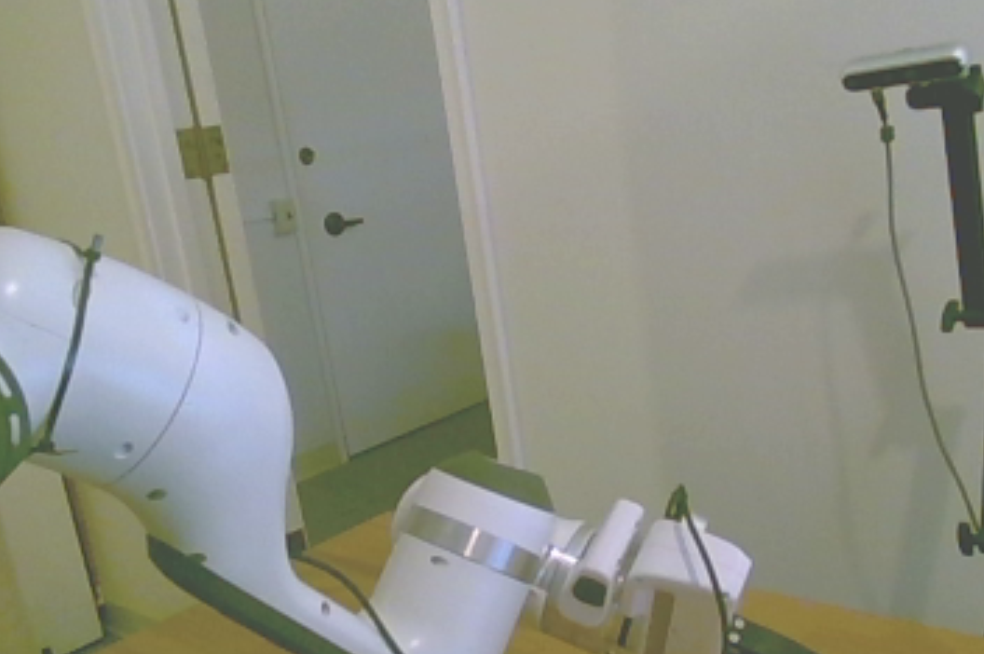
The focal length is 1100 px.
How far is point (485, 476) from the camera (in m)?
0.707
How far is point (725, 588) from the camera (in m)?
0.699
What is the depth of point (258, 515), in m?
0.590
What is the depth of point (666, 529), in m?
0.730
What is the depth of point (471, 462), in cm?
72.0
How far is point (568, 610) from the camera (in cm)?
76.4
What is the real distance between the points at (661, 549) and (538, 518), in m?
0.083
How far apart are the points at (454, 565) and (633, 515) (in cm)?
13.0
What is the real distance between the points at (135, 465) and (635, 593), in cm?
33.9
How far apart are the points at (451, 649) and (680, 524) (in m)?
0.171
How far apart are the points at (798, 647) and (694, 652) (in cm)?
7.1
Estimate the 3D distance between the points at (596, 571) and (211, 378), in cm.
29.2
